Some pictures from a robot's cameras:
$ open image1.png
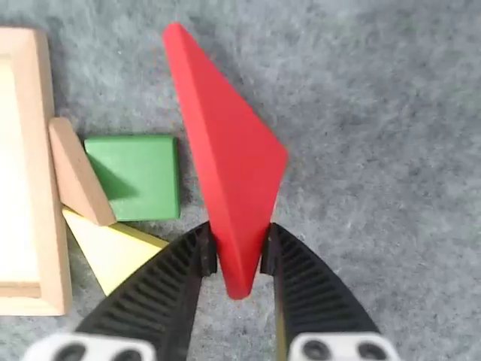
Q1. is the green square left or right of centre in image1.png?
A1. left

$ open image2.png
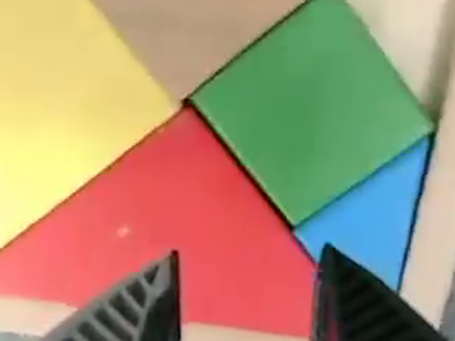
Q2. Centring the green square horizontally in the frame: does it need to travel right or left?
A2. left

